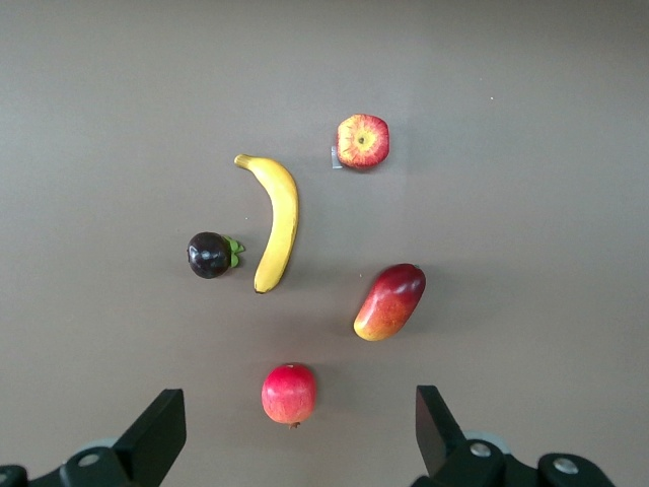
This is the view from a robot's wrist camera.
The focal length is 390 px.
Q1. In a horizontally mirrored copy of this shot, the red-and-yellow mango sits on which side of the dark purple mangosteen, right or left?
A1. Left.

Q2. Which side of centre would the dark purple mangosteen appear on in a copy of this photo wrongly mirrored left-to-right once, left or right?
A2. Right.

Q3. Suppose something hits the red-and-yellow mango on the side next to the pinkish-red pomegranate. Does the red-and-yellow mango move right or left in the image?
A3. Right.

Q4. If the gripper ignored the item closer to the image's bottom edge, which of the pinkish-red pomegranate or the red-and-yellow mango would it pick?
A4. The red-and-yellow mango.

